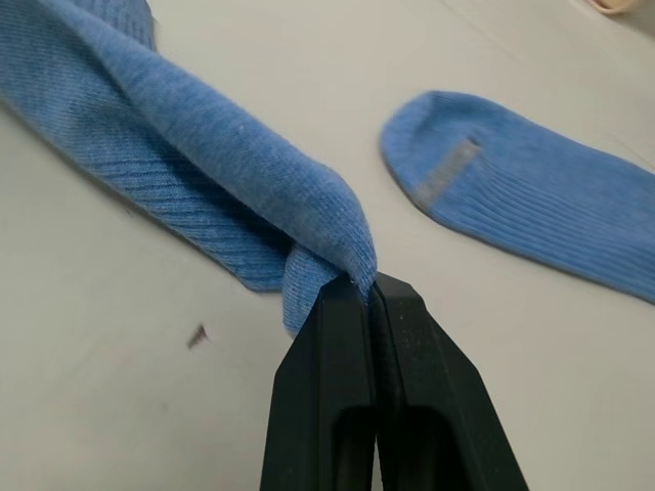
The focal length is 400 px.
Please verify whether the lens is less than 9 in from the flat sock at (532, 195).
Yes.
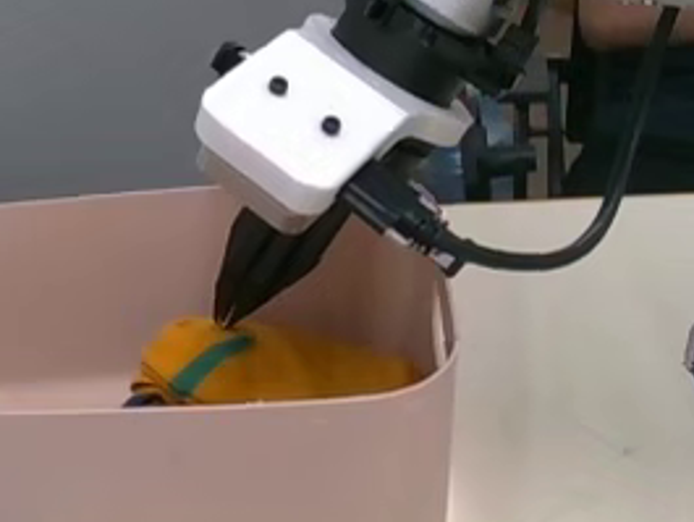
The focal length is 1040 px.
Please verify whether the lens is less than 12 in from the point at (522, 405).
No.
